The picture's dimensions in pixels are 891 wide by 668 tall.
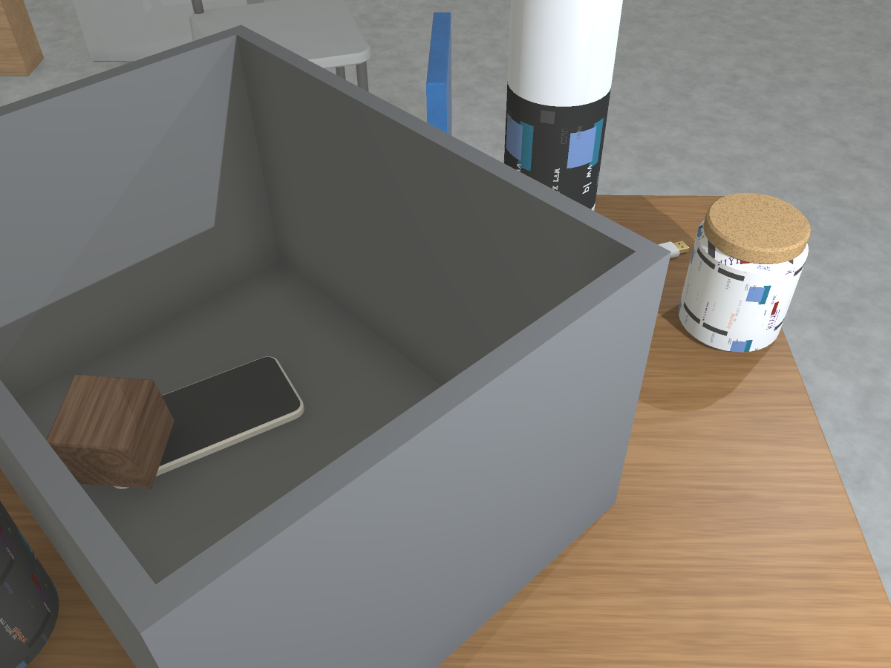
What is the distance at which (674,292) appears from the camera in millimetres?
738

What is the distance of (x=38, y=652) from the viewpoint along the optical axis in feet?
1.617

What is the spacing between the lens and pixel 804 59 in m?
3.082

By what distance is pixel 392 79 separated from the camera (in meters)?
2.997

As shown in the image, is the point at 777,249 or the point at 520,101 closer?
the point at 777,249

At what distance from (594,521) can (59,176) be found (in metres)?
0.446

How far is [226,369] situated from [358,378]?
10.9cm

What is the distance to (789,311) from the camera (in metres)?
2.056

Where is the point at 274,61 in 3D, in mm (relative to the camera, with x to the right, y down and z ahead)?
(-125, -199, 602)

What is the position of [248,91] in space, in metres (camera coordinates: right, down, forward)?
(-0.157, -0.193, 0.655)

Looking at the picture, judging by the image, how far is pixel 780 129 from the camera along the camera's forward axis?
2.709m

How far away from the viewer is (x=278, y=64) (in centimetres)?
59.9

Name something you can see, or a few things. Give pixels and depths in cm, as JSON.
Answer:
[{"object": "cube", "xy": [112, 430], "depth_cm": 53.9}, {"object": "phone", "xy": [227, 410], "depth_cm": 62.5}]

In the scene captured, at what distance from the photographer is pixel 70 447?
0.534 m

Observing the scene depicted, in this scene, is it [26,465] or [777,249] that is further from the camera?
[777,249]

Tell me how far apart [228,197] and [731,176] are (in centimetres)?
212.9

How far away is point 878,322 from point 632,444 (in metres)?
1.691

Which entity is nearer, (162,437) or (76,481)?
(76,481)
